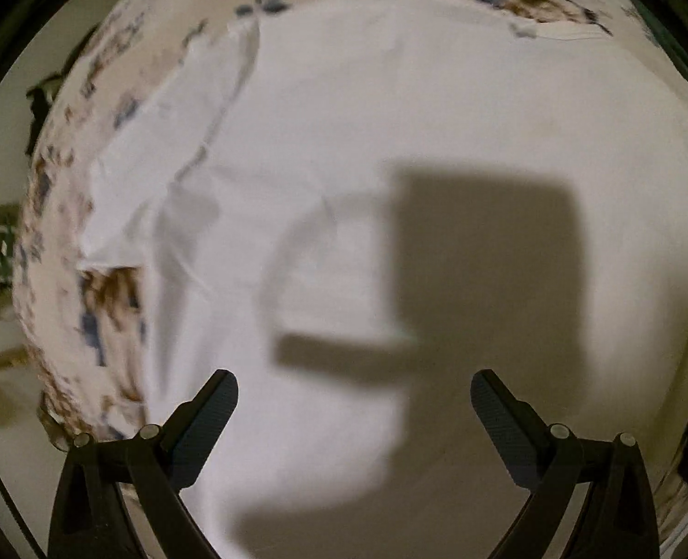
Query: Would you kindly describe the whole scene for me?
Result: A large piece of plain white fabric, which looks like a garment, is spread over a surface with a floral-looking pattern in cream, brown and blue. Two dark gripper fingers reach in from the bottom of the view. A broad shadow falls across the fabric.
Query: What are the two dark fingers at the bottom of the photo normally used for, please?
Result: Gripping and picking up objects.
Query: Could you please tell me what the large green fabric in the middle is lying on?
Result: The large fabric is actually white, and it is lying on a surface with a floral-looking pattern.
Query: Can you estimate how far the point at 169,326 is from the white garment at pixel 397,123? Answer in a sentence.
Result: The 3D distance between the white garment at pixel 397,123 and the point at 169,326 comes to 0.158 metres.
